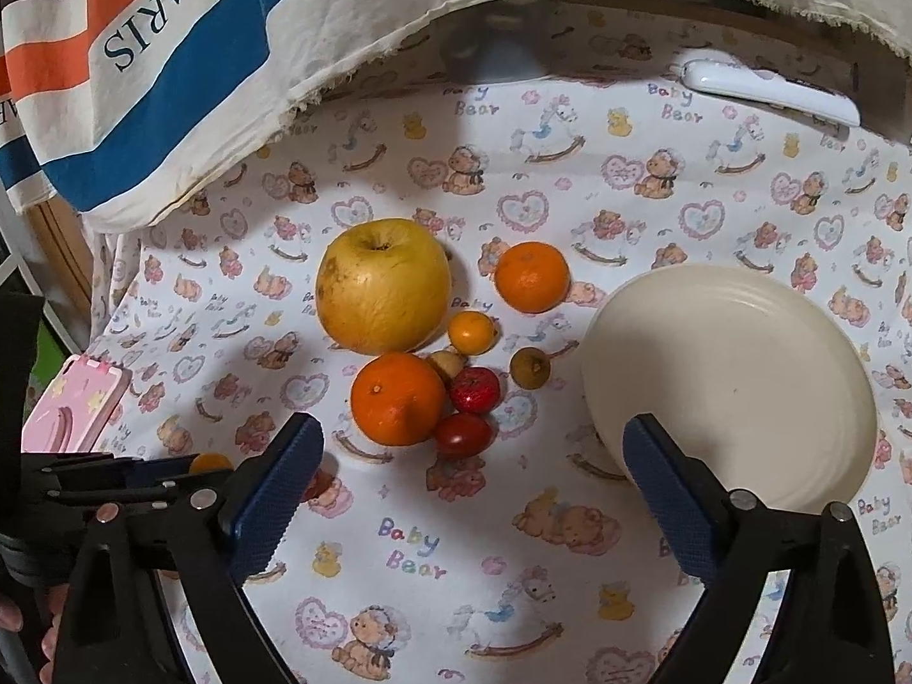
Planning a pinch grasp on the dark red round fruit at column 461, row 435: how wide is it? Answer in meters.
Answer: About 0.029 m.
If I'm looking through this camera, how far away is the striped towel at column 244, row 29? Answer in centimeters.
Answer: Approximately 15.6 cm.
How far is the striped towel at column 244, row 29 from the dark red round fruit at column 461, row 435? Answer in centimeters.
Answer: roughly 25.9 cm
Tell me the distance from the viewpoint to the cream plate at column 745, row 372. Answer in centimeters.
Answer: I'd estimate 19.8 cm.
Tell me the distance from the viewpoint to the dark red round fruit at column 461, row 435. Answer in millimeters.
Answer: Roughly 186 mm.
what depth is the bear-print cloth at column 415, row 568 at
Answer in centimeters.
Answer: It's about 14.9 cm away.
